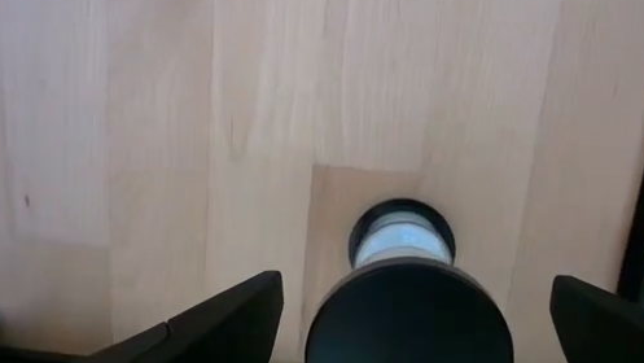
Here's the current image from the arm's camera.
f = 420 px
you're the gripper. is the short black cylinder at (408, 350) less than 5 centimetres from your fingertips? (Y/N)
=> Y
